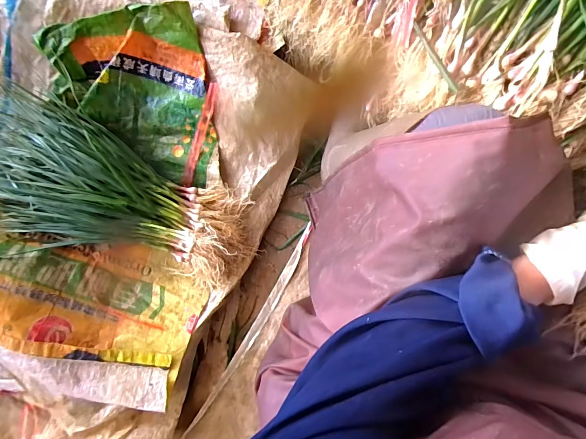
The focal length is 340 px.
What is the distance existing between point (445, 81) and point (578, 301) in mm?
311

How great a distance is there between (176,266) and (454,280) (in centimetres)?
55.3

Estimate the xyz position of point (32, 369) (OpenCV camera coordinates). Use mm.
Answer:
(-484, 278, 611)

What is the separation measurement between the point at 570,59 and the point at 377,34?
25.2cm

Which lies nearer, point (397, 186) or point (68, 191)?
point (397, 186)

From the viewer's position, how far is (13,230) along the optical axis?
0.662 meters

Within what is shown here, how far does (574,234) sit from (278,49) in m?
0.543

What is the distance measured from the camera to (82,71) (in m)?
0.661

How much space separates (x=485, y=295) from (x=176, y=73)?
2.104 ft

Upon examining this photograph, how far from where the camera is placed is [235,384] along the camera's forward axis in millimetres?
745

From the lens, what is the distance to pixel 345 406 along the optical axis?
0.214 metres

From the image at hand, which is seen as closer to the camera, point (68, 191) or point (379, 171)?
point (379, 171)

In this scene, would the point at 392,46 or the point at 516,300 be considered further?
the point at 392,46

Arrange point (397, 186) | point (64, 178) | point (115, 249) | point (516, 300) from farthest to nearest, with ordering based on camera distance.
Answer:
point (115, 249), point (64, 178), point (397, 186), point (516, 300)

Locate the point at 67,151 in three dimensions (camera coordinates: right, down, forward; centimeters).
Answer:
(-43.3, -13.1, 63.4)

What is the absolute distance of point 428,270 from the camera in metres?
0.312

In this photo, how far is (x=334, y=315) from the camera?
0.360 meters

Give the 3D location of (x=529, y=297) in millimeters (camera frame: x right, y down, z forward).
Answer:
(216, 72, 314)

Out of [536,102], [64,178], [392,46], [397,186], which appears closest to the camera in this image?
[397,186]

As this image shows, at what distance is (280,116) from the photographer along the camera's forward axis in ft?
2.190

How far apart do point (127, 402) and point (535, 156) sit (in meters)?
0.729

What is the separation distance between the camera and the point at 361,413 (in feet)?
0.696

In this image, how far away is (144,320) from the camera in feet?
2.192
